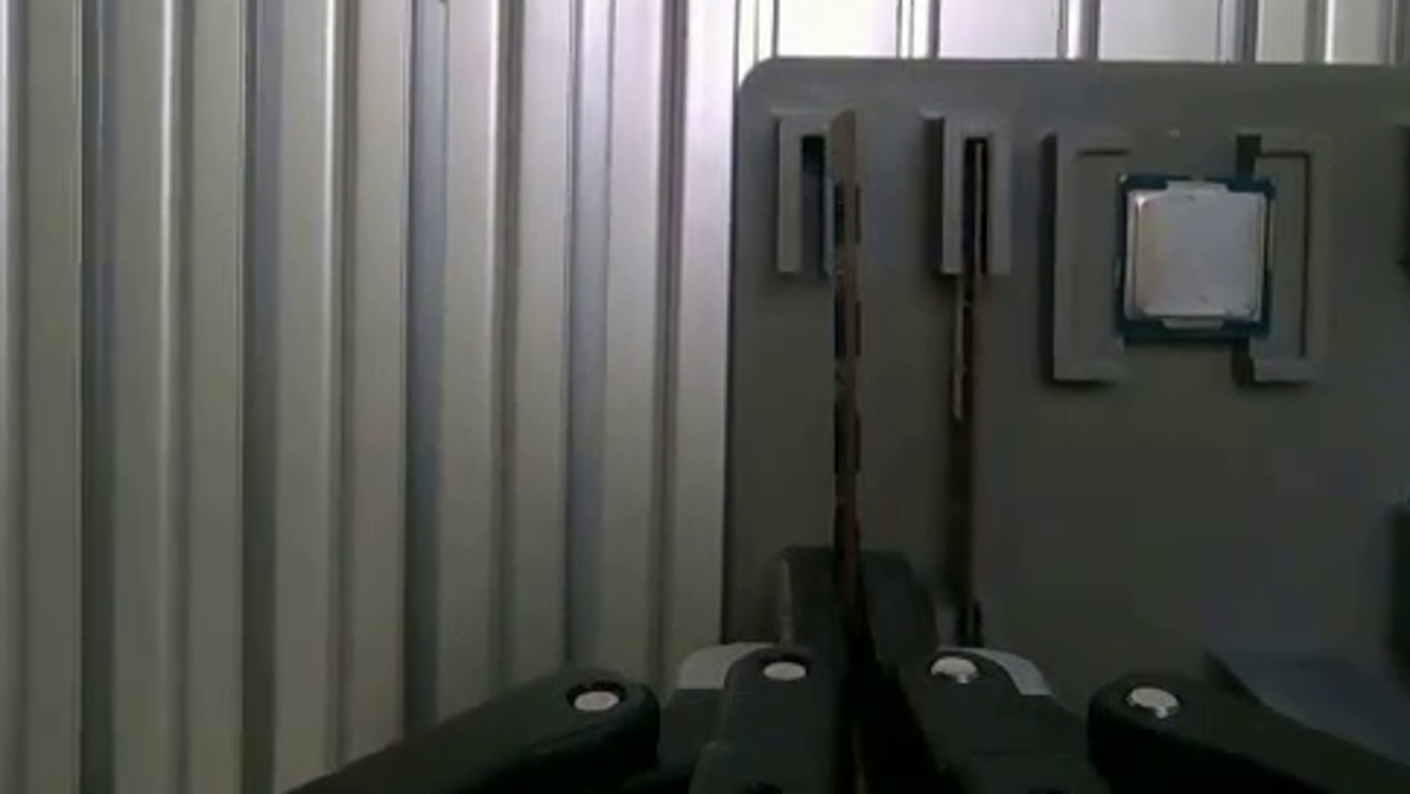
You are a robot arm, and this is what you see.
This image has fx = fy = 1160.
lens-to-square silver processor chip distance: 26.3 cm.
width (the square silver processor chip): 3.3 cm.
